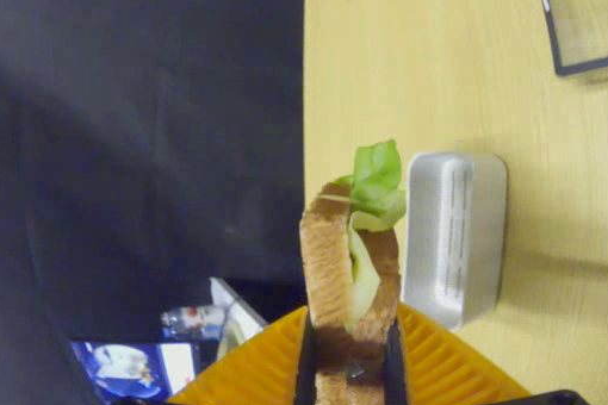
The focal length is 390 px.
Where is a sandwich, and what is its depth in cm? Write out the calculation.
Position in the image: (358, 297)
Opposite edges: (305, 281), (399, 281)
Span in the image = 399 - 305 = 94 px
True span ≈ 3.1 cm
Depth = focal length * true span / span in the image = 390 * 3.1 / 94 = 12.9 cm
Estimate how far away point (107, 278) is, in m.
0.76
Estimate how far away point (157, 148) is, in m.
0.77
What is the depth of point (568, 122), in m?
0.25
